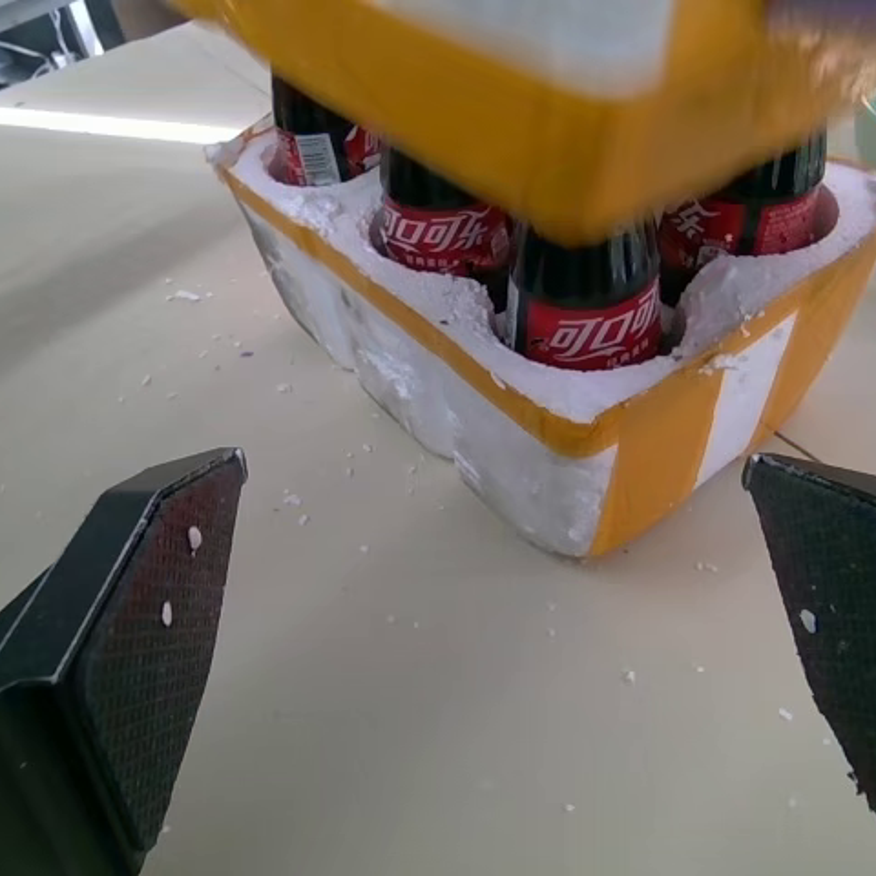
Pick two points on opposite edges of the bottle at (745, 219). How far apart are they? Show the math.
Actual size ≈ 2.7 cm
Edges: (728, 186), (763, 254)
Size in the image = √((763 - 728)² + (254 - 186)²) = 76 px
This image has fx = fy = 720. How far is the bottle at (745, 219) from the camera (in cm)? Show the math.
Depth = focal length · actual size / size in the image = 720 · 2.7 / 76 = 25.6 cm
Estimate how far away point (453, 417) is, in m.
0.276
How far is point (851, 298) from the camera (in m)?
0.265
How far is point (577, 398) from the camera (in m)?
0.216
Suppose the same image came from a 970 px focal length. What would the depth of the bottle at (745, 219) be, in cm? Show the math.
Depth = focal length · actual size / size in the image = 970 · 2.7 / 76 = 34.5 cm
